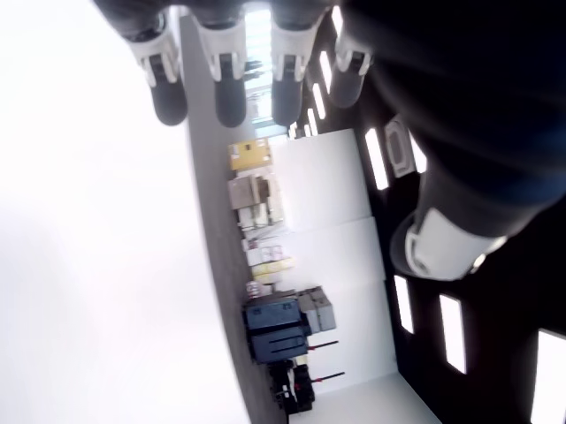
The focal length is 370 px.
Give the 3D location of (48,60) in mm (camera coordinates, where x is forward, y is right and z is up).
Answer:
(157, -132, 90)

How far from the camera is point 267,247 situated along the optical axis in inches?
217.06

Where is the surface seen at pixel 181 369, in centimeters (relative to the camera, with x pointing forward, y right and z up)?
(32.4, -9.6, -14.5)

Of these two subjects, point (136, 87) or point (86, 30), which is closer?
point (86, 30)

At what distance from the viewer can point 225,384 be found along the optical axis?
1.552ft

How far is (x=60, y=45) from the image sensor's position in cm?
16.9

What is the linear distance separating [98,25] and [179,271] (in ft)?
0.864

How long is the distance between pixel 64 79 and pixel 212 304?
0.383m

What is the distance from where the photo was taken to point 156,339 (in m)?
0.282

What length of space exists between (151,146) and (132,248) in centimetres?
12.4

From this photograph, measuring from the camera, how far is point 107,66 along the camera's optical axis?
0.813 feet

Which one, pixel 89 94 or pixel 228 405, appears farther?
pixel 228 405

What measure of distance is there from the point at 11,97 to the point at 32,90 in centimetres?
2.1

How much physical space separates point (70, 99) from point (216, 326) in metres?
0.381

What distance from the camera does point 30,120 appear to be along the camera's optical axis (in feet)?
0.473

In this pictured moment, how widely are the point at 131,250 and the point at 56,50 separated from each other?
0.531 ft

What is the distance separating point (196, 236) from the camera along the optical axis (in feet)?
1.571

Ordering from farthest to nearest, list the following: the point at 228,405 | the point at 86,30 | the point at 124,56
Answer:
the point at 228,405 > the point at 124,56 > the point at 86,30

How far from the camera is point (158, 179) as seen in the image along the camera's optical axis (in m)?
0.358

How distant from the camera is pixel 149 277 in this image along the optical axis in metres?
0.298

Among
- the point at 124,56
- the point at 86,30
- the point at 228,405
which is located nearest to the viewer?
the point at 86,30

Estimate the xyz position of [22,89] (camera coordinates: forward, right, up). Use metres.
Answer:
(0.134, -0.127, 0.064)

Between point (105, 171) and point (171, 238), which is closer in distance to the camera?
point (105, 171)
